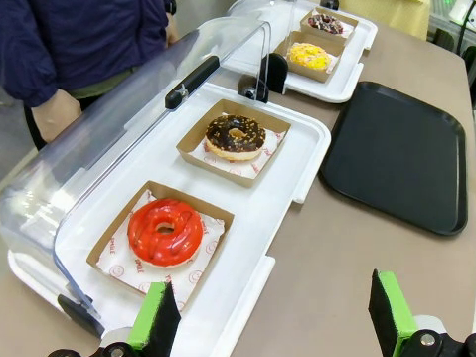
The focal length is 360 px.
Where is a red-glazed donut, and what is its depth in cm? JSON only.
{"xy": [158, 248], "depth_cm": 40.4}
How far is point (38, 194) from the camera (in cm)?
27.9
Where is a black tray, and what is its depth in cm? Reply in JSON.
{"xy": [396, 155], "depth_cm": 60.2}
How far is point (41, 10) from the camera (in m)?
0.493
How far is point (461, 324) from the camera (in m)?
0.395
